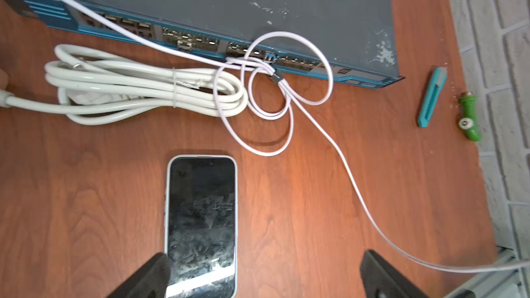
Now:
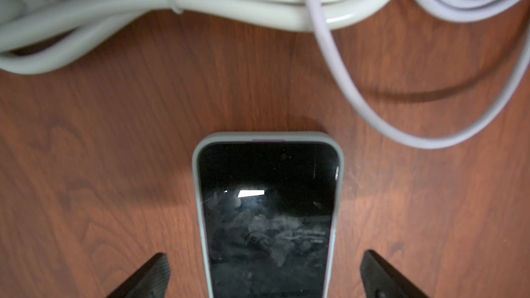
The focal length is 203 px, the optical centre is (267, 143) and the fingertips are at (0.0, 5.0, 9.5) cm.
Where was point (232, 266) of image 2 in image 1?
[182, 231]
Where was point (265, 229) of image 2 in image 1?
[202, 203]
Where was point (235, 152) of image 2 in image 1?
[189, 162]
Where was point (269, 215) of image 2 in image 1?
[204, 195]
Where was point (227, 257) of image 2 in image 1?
[180, 225]
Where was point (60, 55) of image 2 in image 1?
[113, 117]
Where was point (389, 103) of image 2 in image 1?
[253, 145]
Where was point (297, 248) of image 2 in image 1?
[219, 214]
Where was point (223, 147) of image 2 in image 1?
[184, 159]
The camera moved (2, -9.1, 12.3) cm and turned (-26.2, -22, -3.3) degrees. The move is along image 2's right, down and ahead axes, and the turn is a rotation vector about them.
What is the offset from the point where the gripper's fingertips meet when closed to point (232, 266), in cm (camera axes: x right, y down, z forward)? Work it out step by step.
Same point in image 1: (182, 231)
Lens distortion: small
Corrected for the turn = (182, 231) rotated by (26.2, 22, 3.3) degrees = (267, 127)
Shift in y = 127 − 266 = -139 px
Pixels from centre = 127 − 143 = -16 px
Depth = (focal length × move down − pixels from centre × move ahead) ÷ shift = (203 × (-9.1) − (-16) × 12.3) ÷ (-139) = (-1847.3 − (-196.8)) ÷ (-139) = -1650.5 ÷ (-139) = 11.9 cm
Right of the camera ≈ -2.0 cm
Down from the camera ≈ 6.7 cm
From the fingertips = (right, down, depth) − fingertips = (-2.0, 6.7, 11.9) − (0.0, 5.0, 9.5) = (-2.0, 1.7, 2.4) cm
Between the fingers? no
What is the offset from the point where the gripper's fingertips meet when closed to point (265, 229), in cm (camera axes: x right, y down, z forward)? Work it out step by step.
Same point in image 1: (202, 203)
Lens distortion: small
Corrected for the turn = (202, 203) rotated by (26.2, 22, 3.3) degrees = (283, 105)
Shift in y = 105 − 229 = -124 px
Pixels from centre = 105 − 143 = -38 px
Depth = (focal length × move down − pixels from centre × move ahead) ÷ shift = (203 × (-9.1) − (-38) × 12.3) ÷ (-124) = (-1847.3 − (-467.4)) ÷ (-124) = -1379.9 ÷ (-124) = 11.1 cm
Right of the camera ≈ -0.1 cm
Down from the camera ≈ 4.4 cm
From the fingertips = (right, down, depth) − fingertips = (-0.1, 4.4, 11.1) − (0.0, 5.0, 9.5) = (-0.1, -0.6, 1.6) cm
Between the fingers? no
